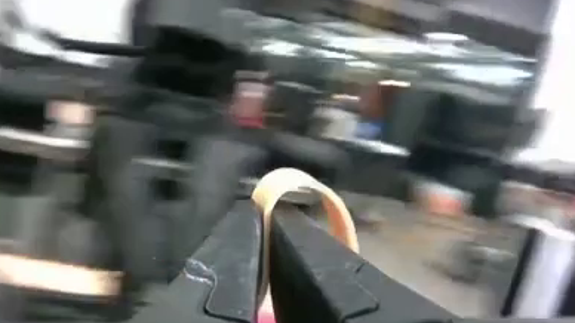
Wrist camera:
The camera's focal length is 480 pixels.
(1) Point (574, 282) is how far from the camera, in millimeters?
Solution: 2872 mm
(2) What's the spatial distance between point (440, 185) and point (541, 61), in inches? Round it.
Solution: 51 in
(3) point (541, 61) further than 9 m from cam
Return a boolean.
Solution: false
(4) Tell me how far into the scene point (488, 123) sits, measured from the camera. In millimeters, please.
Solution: 4187 mm
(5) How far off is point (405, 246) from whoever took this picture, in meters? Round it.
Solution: 4.39 m
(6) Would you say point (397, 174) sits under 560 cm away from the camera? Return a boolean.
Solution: true
